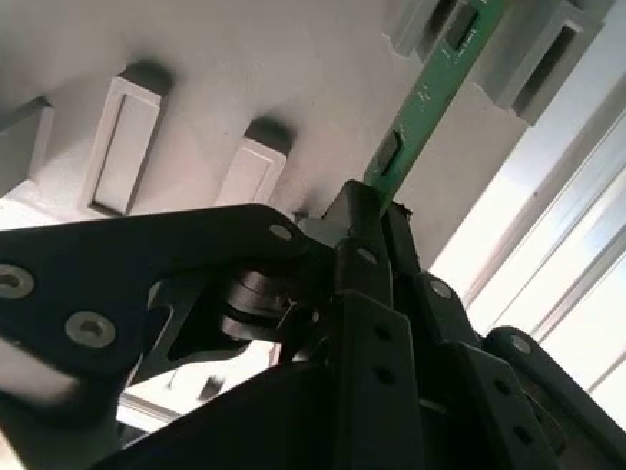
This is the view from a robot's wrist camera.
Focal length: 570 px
Prompt: The point at <194, 242> is how far from the point at <426, 348>? Use meters. Digits only.
Response: 0.050

Prompt: How far away from the viewer does the point at <426, 348> sit? Use meters. Digits only.
Response: 0.112

Prompt: how far behind the point at <194, 242>, depth-wise, is the point at <281, 36>? Use meters. Digits only.
Response: 0.092

Prompt: Not the pixel distance, the real one: how far is the point at <281, 36> from the point at <625, 295>? Use meters. Digits only.
Response: 0.179

